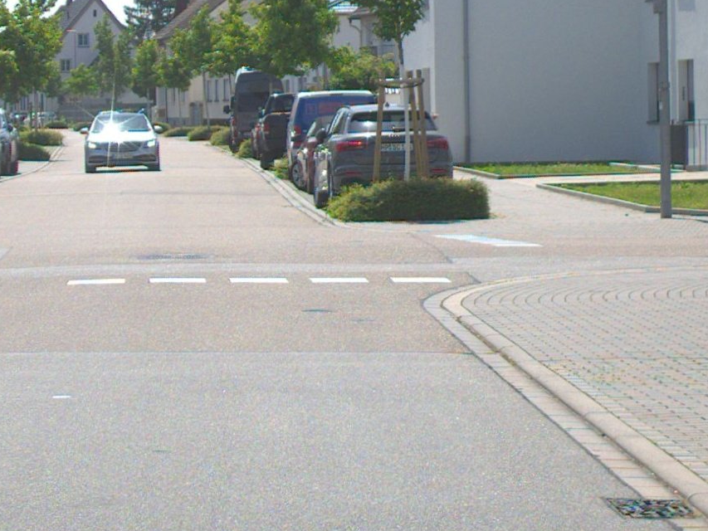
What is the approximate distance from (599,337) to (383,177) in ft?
65.5

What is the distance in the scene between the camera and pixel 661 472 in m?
12.3

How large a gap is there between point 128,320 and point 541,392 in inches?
208

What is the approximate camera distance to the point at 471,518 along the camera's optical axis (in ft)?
35.4

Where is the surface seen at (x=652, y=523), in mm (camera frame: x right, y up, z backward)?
(1137, -972, -10905)

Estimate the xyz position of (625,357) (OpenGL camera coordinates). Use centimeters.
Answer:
(165, -55, -1738)

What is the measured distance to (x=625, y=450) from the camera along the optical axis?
12961 millimetres

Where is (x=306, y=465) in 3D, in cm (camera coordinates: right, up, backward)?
(-20, -86, -1231)

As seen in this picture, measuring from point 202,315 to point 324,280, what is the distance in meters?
3.57

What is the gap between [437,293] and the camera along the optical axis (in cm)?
2282

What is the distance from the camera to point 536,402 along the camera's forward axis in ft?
49.3

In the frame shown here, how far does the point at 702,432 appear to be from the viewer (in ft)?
43.9

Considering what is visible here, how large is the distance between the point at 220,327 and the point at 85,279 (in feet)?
16.7

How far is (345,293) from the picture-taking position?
74.5 feet

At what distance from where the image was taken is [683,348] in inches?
703

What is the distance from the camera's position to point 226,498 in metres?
11.2
